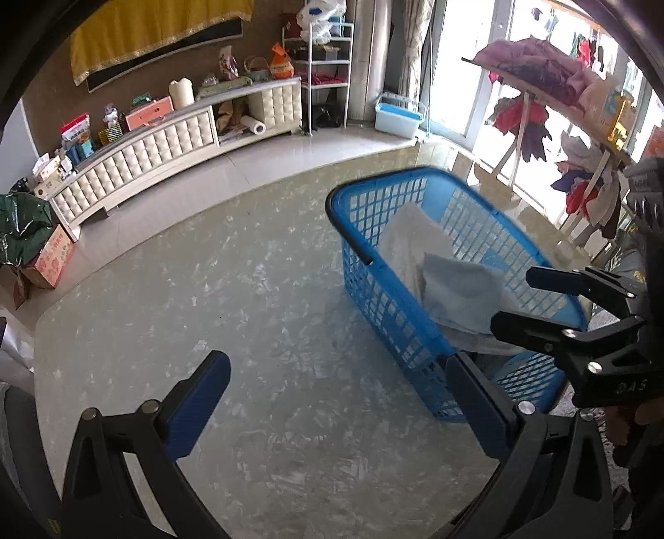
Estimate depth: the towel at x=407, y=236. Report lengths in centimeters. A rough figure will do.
25 cm, roughly.

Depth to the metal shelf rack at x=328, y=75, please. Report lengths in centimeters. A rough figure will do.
The depth is 139 cm.

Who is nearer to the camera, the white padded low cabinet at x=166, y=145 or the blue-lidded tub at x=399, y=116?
Looks like the white padded low cabinet.

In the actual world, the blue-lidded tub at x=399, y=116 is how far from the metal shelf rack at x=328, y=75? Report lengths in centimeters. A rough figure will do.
It comes to 60 cm.

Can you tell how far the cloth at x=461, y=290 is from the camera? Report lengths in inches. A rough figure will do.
The camera is 9 in from the cloth at x=461, y=290.

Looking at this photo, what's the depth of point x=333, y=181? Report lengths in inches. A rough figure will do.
Somewhere near 19 in.

